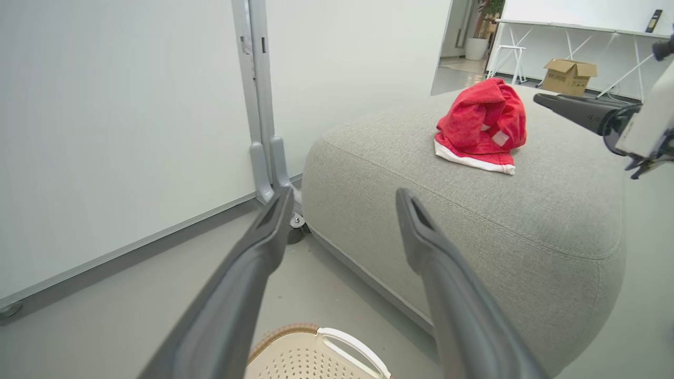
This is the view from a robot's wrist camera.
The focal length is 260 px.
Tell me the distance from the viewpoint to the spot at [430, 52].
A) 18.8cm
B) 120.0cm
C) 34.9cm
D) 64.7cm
B
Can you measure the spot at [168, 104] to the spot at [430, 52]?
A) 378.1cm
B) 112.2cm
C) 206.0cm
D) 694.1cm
B
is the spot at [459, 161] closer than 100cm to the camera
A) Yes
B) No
A
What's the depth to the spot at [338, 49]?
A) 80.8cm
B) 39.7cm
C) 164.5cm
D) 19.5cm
A
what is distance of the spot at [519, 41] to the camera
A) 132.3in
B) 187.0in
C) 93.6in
A
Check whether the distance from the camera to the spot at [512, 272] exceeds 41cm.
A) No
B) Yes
A
